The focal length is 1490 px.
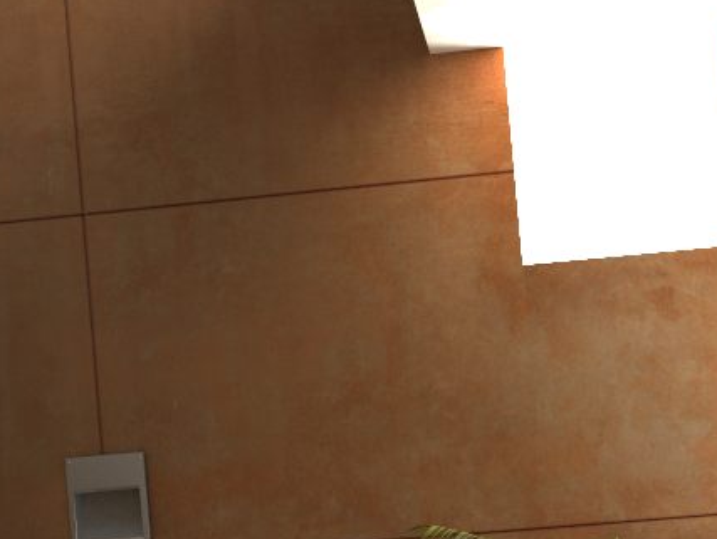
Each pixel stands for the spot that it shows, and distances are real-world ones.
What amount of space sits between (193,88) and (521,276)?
105 cm

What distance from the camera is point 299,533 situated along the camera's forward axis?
406 centimetres

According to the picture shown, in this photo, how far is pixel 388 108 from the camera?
412 centimetres

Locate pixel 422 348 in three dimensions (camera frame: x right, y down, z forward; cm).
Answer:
(17, 22, 406)

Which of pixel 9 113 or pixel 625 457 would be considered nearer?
pixel 625 457

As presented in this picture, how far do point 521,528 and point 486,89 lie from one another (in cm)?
120

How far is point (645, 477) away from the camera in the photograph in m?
3.96

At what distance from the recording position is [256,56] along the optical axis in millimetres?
4176

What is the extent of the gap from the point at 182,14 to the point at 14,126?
57 centimetres

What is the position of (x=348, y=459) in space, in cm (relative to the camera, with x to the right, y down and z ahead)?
(-3, 52, 406)

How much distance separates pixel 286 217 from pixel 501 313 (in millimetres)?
649

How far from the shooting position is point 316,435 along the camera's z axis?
13.4 feet

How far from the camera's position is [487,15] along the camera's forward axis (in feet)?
12.3

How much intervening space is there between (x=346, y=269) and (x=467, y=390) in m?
0.47

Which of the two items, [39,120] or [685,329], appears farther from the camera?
[39,120]

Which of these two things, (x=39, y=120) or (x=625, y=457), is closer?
(x=625, y=457)

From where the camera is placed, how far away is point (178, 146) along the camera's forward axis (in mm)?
4184

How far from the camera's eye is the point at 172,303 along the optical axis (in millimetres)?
4151

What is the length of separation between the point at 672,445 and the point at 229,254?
4.32 ft

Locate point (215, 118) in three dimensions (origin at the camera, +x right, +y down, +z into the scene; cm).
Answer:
(-40, -42, 418)

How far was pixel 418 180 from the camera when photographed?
4.09 m
